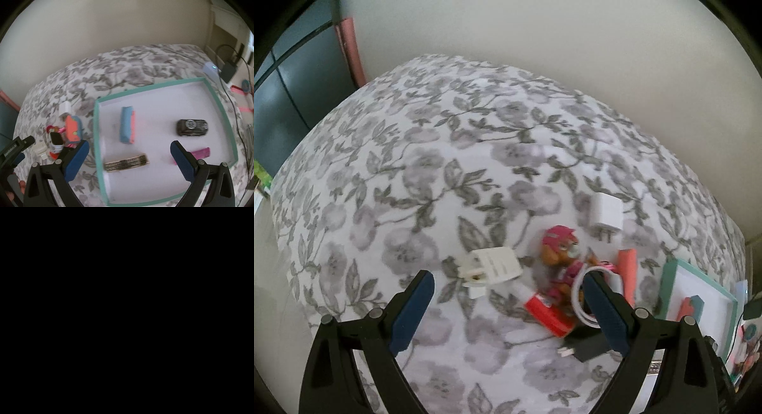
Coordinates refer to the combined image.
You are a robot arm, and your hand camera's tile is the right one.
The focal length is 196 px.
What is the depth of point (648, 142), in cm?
31.4
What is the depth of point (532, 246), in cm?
21.2
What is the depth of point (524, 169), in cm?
25.4
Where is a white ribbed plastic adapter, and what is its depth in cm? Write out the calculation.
Location: (490, 267)
Edges: (479, 249), (496, 284)
Span in the image = sqrt((496 - 479)^2 + (284 - 249)^2) = 39 px
True span ≈ 3.1 cm
Distance from the camera = focal length * true span / span in the image = 196 * 3.1 / 39 = 15.6 cm
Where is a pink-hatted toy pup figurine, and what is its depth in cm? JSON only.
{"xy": [561, 255], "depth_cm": 18.1}
